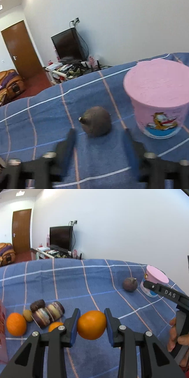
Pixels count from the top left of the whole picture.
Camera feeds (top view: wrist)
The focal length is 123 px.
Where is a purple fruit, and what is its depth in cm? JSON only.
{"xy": [96, 124], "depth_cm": 18.0}
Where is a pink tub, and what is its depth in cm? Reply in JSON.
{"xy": [161, 98], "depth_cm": 11.8}
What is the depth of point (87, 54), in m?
1.50
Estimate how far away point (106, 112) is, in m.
0.19
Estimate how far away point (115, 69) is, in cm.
24.9
